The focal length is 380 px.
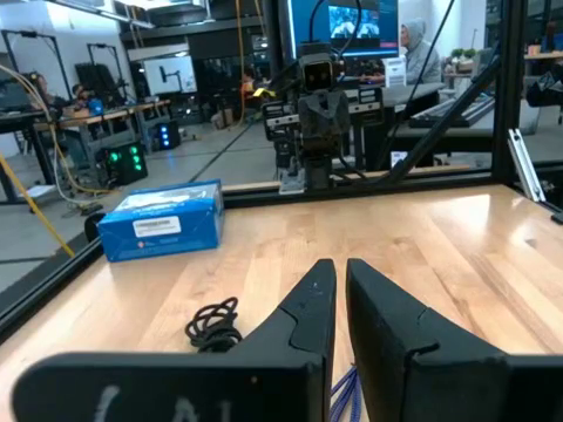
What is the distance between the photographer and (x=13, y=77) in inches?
155.12

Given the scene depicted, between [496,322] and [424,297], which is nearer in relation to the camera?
[496,322]

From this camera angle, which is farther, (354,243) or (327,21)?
(327,21)

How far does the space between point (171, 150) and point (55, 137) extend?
6.883 ft

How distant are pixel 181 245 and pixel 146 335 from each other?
20.5cm

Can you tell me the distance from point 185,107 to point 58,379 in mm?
6305

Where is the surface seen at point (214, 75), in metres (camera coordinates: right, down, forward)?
(-1.025, -2.085, 5.921)

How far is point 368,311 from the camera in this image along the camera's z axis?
3.04 inches

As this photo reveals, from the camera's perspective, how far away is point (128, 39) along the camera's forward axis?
18.625 feet

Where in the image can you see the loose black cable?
(214, 325)

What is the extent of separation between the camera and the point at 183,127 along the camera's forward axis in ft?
20.737

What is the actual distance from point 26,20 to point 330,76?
5662 mm

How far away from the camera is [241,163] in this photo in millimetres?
4879

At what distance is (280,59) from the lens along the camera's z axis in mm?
1039

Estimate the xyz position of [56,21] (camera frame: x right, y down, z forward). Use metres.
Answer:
(-2.837, -2.402, 4.964)

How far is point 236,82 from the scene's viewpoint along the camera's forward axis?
19.661ft

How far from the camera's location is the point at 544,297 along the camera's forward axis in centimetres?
38.1

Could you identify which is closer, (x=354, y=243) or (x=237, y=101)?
(x=354, y=243)
